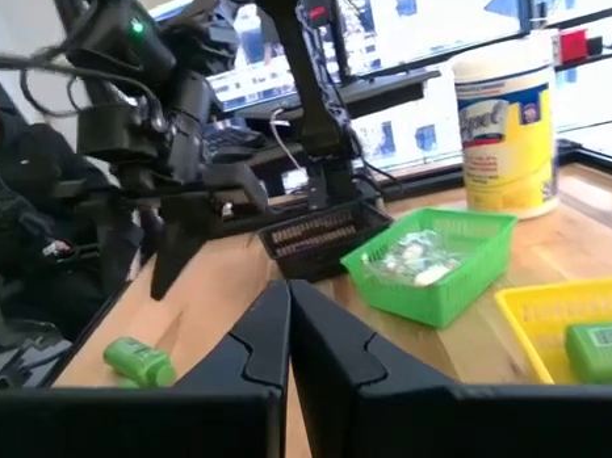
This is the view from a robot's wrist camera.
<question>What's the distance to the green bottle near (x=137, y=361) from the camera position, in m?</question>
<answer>0.429 meters.</answer>
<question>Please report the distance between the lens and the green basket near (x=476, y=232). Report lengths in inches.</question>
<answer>18.3 inches.</answer>
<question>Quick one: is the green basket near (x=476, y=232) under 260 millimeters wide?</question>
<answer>Yes.</answer>
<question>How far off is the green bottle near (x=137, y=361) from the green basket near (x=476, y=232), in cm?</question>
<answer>38.4 centimeters.</answer>
